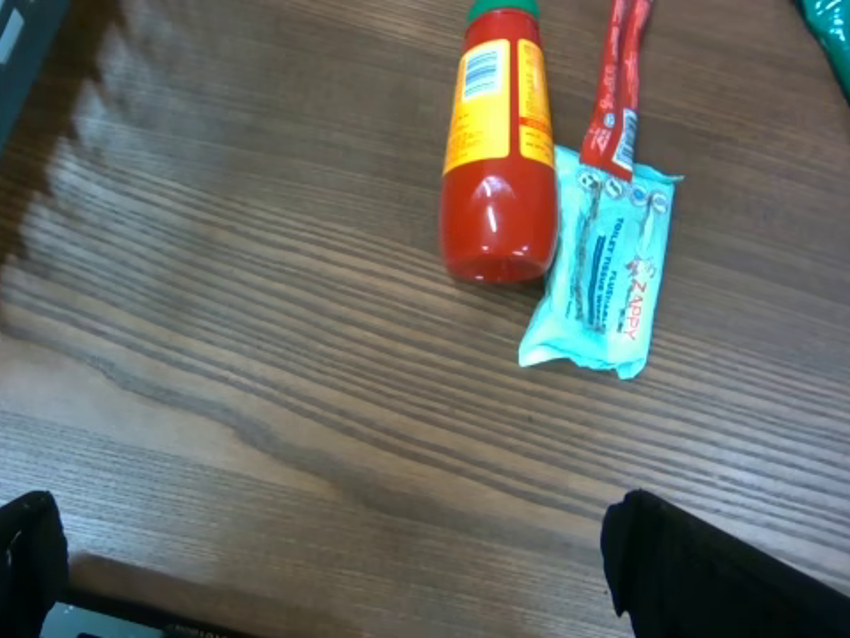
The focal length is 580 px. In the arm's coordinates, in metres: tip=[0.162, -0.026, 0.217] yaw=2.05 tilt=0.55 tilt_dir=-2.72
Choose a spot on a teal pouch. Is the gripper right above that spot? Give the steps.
Teal pouch: at (592, 321)
Where the gripper would land: (325, 417)
Error right in the picture ≈ 0.143 m
Error up in the picture ≈ 0.054 m
Picture right, in the arm's axes = (cos(yaw), sin(yaw)) = (cos(2.05), sin(2.05)) = (-0.461, 0.887)
Picture up, in the arm's axes = (-sin(yaw), cos(yaw)) = (-0.887, -0.461)
Move = error right · picture right + error up · picture up = 0.143 · (-0.461, 0.887) + 0.054 · (-0.887, -0.461) = (-0.114, 0.102) m
Goal = tip + move = (0.162, -0.026) + (-0.114, 0.102) = (0.048, 0.076) m
Distance to move = √((-0.114)² + 0.102²) = 0.153 m
Lined up (within 0.02 m)? 0.153 ≥ 0.02, so no
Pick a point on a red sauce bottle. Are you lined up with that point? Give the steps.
Red sauce bottle: at (502, 186)
Where the gripper would land: (325, 417)
Error right in the picture ≈ 0.085 m
Error up in the picture ≈ 0.117 m
Picture right, in the arm's axes = (cos(yaw), sin(yaw)) = (cos(2.05), sin(2.05)) = (-0.461, 0.887)
Picture up, in the arm's axes = (-sin(yaw), cos(yaw)) = (-0.887, -0.461)
Move = error right · picture right + error up · picture up = 0.085 · (-0.461, 0.887) + 0.117 · (-0.887, -0.461) = (-0.143, 0.021) m
Goal = tip + move = (0.162, -0.026) + (-0.143, 0.021) = (0.019, -0.005) m
Distance to move = √((-0.143)² + 0.021²) = 0.145 m
Lined up (within 0.02 m)? 0.145 ≥ 0.02, so no
